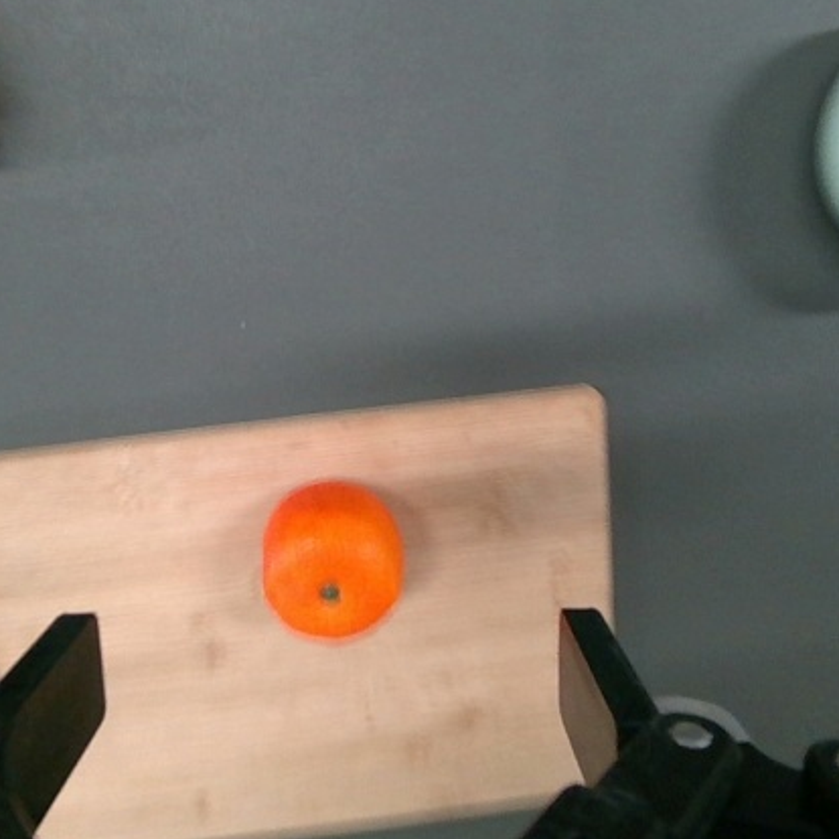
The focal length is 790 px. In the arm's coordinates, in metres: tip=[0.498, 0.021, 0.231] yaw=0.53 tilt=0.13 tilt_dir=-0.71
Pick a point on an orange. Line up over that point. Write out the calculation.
Orange: at (333, 548)
Where the gripper would land: (342, 390)
Offset right in the picture ≈ -0.006 m
Offset up in the picture ≈ -0.057 m
Picture right, in the arm's axes = (cos(yaw), sin(yaw)) = (cos(0.53), sin(0.53)) = (0.863, 0.506)
Picture up, in the arm's axes = (-sin(yaw), cos(yaw)) = (-0.506, 0.863)
Move = offset right * picture right + offset up * picture up = -0.006 * (0.863, 0.506) + (-0.057) * (-0.506, 0.863) = (0.024, -0.052) m
Goal = tip + move = (0.498, 0.021) + (0.024, -0.052) = (0.522, -0.031) m
Distance to move = sqrt(0.024^2 + (-0.052)^2) = 0.057 m
Lined up to begin with (within 0.02 m)? 0.057 >= 0.02, so no
